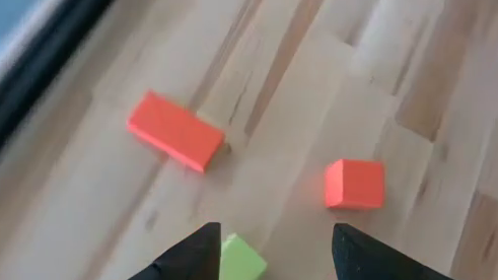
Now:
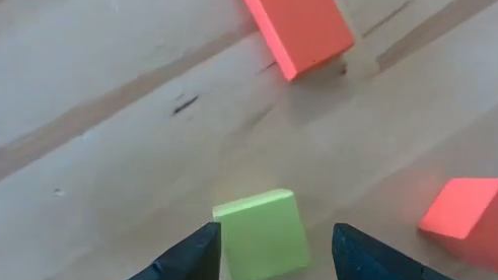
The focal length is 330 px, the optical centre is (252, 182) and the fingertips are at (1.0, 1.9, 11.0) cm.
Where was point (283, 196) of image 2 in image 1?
[232, 238]
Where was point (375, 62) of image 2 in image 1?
[244, 133]
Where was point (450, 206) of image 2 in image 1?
[332, 185]
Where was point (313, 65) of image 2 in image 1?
[210, 157]
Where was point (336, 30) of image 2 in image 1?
[209, 133]
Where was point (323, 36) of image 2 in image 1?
[205, 140]
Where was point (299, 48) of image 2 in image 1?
[196, 153]
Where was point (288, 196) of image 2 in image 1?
[234, 237]
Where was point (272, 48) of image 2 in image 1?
[181, 161]
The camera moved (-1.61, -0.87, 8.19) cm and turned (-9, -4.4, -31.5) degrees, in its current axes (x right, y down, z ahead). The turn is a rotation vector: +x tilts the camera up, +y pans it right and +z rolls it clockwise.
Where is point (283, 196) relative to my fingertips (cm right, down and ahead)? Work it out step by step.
In image 1: (232, 238)
Lens distortion: small
With the camera's turn undone = (232, 238) rotated by (9, 4.4, 31.5) degrees = (244, 176)
Disparity in x = 244 − 283 = -39 px
Pixels from centre = 244 − 252 = -8 px
Depth = (focal length × move right − pixels from centre × move ahead) ÷ disparity = (330 × (-1.61) − (-8) × 8.19) ÷ (-39) = (-531.3 − (-65.52)) ÷ (-39) = -465.78 ÷ (-39) = 11.9 cm
Right of the camera = (x − centre x) × depth ÷ focal length = (283 − 252) × 11.9 ÷ 330 = 1.1 cm
Down from the camera = (y − centre y) × depth ÷ focal length = (196 − 182) × 11.9 ÷ 330 = 0.5 cm
From the fingertips = (right, down, depth) − fingertips = (1.1, 0.5, 11.9) − (1.0, 1.9, 11.0) = (0.1, -1.4, 0.9) cm
Between the fingers? maybe
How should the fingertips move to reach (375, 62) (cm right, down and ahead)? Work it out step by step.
In image 1: (244, 133)
Lens distortion: small
With the camera's turn undone = (244, 133) rotated by (9, 4.4, 31.5) degrees = (310, 91)
Disparity in x = 310 − 375 = -65 px
Pixels from centre = 310 − 252 = 58 px
Depth = (focal length × move right − pixels from centre × move ahead) ÷ disparity = (330 × (-1.61) − 58 × 8.19) ÷ (-65) = (-531.3 − 475.02) ÷ (-65) = -1006.32 ÷ (-65) = 15.5 cm
Right of the camera = (x − centre x) × depth ÷ focal length = (375 − 252) × 15.5 ÷ 330 = 5.8 cm
Down from the camera = (y − centre y) × depth ÷ focal length = (62 − 182) × 15.5 ÷ 330 = -5.6 cm
From the fingertips = (right, down, depth) − fingertips = (5.8, -5.6, 15.5) − (1.0, 1.9, 11.0) = (4.8, -7.5, 4.5) cm
Between the fingers? no
